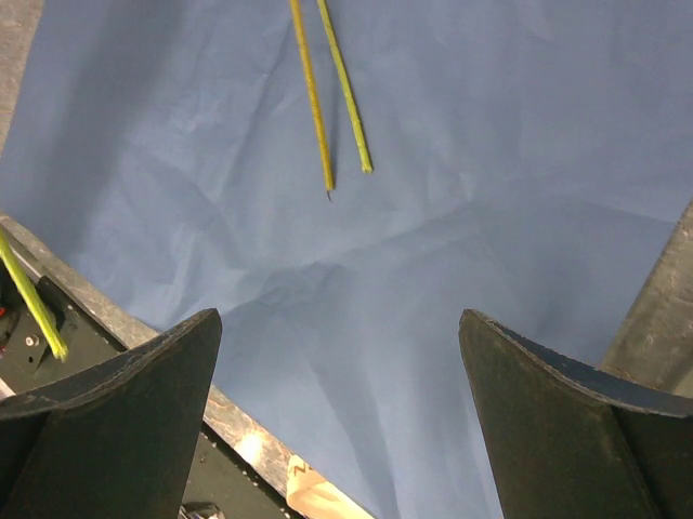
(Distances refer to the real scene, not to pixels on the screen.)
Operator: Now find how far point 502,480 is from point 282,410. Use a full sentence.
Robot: The real-world distance between point 282,410 and point 502,480 is approximately 19.0 cm.
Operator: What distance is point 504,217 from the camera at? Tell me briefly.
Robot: The depth of point 504,217 is 24.8 cm.
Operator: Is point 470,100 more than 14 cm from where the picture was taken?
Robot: Yes.
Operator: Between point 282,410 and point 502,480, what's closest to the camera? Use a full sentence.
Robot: Looking at point 282,410 and point 502,480, what sits nearer the lens is point 502,480.
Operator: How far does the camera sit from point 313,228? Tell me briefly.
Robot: The depth at point 313,228 is 29.5 cm.
